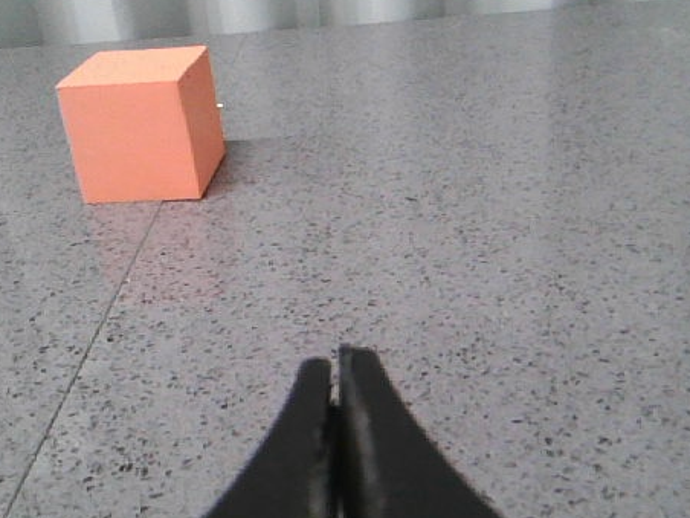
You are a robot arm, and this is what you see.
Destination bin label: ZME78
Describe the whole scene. An orange block sits on a speckled grey, slightly shiny stone-like surface, with a thin dark seam running down from beneath it. The dark, blurry tips of a gripper point in from the bottom edge. The rest of the surface is mostly empty.
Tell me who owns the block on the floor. Can't tell from the photo.
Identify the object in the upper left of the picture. It is a plain orange cube-shaped block.
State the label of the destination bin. The destination bin label is ZME78.
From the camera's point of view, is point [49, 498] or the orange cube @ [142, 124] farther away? The orange cube @ [142, 124].
